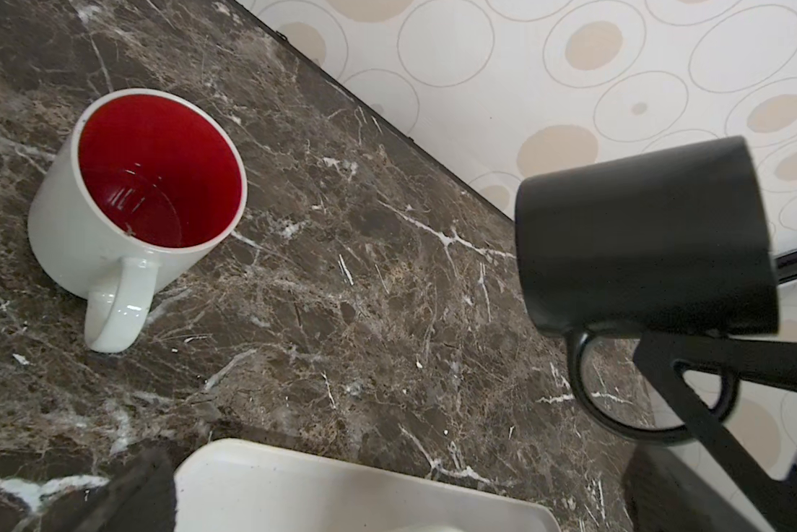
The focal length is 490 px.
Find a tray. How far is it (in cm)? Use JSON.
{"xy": [271, 507], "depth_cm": 28.6}
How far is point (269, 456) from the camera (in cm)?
29.1
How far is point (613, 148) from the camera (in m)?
0.633
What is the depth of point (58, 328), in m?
0.250
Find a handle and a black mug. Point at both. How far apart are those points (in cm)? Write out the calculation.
Handle: at (122, 294), depth ≈ 21.7 cm
Black mug: at (642, 236), depth ≈ 19.7 cm
Offset across the image ≈ 22.4 cm
Depth offset = 21.7 - 19.7 = 2.0 cm
Distance = √(offset across the image² + depth offset²) = √(22.4² + 2.0²) = 22.5 cm
